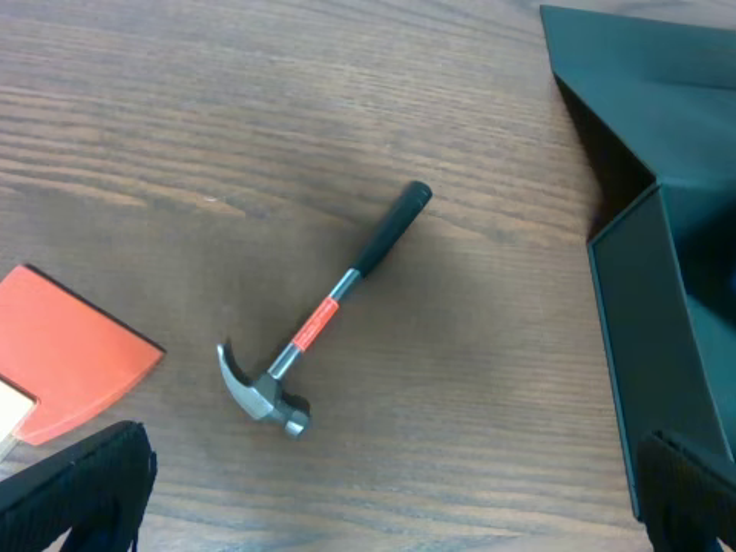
Turned upside down by a half turn, would the image show the orange scraper in its left half?
no
Would the orange scraper mostly fit inside a crop of the image's right half?
no
